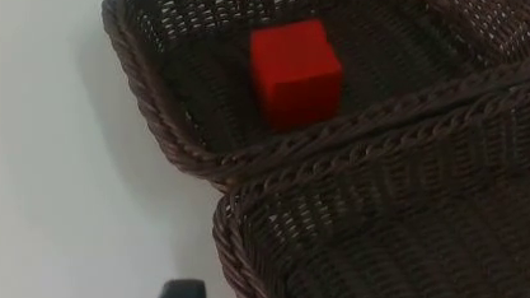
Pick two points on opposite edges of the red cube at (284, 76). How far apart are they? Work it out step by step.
Actual size ≈ 5.9 cm
Edge pixels: (254, 84), (339, 63)
Size in pixels = sqrt((339 - 254)^2 + (84 - 63)^2) = 88 px
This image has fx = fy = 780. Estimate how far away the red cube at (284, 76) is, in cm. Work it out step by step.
Distance = focal length * actual size / size in pixels = 780 * 5.9 / 88 = 52.3 cm
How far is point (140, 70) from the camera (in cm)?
50.7
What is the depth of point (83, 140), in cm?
55.8
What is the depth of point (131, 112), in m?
0.575
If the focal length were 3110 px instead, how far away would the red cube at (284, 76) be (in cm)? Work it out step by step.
Distance = focal length * actual size / size in pixels = 3110 * 5.9 / 88 = 208.5 cm
